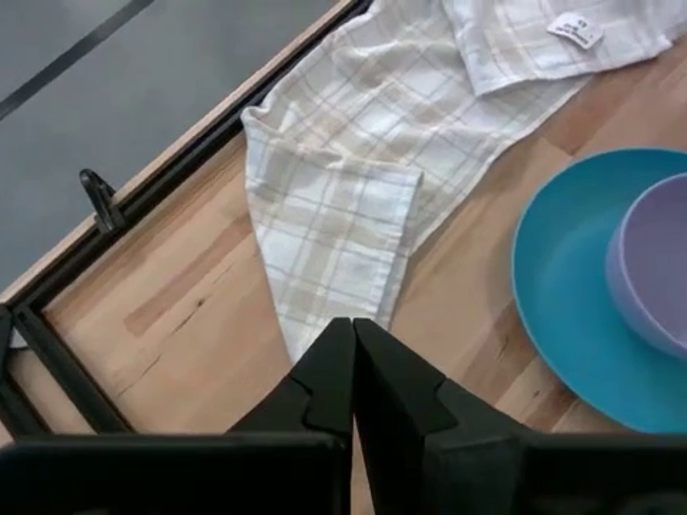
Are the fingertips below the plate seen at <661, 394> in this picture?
No

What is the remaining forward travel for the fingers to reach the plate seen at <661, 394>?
About 0.216 meters

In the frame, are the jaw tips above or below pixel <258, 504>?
Above

